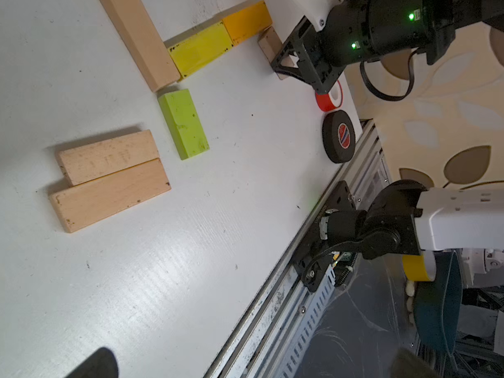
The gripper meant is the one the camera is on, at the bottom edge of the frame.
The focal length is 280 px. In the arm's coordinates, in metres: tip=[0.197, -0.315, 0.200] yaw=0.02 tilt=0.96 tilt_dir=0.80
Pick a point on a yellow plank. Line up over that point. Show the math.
Yellow plank: pixel (196, 51)
Going straight down, the gripper lands at: (94, 300)
Gap right in the picture ≈ 0.073 m
Gap up in the picture ≈ 0.228 m
Picture right, in the arm's axes = (cos(yaw), sin(yaw)) = (cos(0.02), sin(0.02)) = (1.000, 0.020)
Picture up, in the arm's axes = (-sin(yaw), cos(yaw)) = (-0.020, 1.000)
Move = gap right × picture right + gap up × picture up = 0.073 × (1.000, 0.020) + 0.228 × (-0.020, 1.000) = (0.068, 0.229) m
New position = tip + move = (0.197, -0.315) + (0.068, 0.229) = (0.265, -0.086) m
Length of the move = √(0.068² + 0.229²) = 0.239 m
Lined up before moving (within 0.02 m)? 0.239 ≥ 0.02, so no
